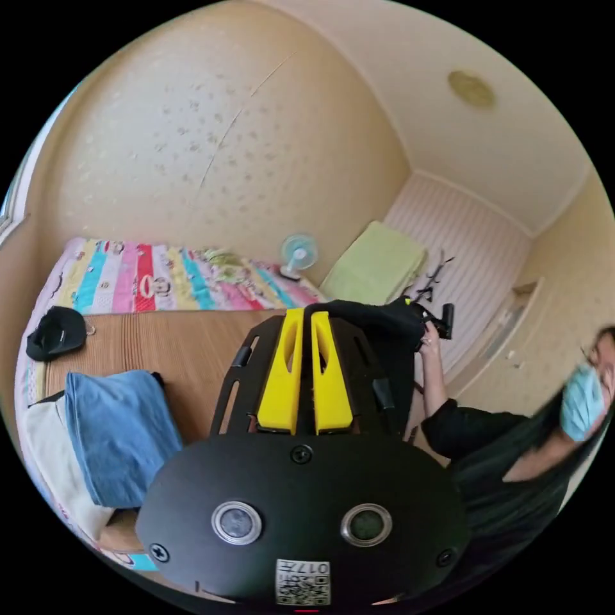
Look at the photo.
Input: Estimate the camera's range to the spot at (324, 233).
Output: 79.5 in
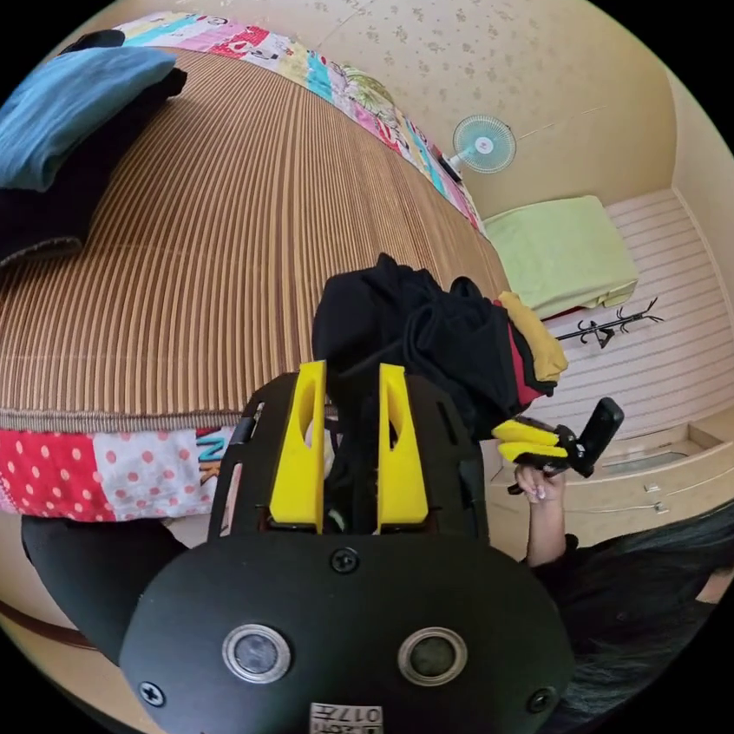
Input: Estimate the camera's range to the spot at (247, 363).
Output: 7.4 in
